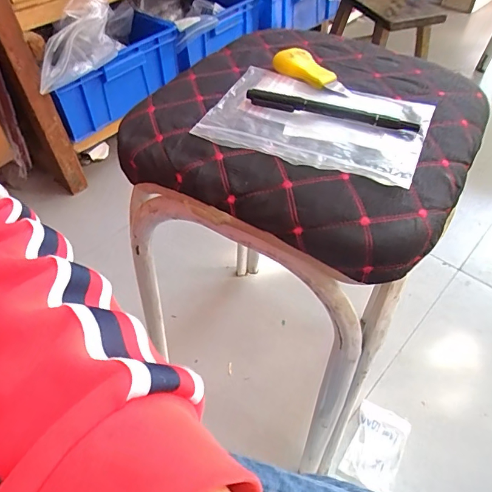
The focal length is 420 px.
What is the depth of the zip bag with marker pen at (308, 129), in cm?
33.5
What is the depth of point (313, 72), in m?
0.373
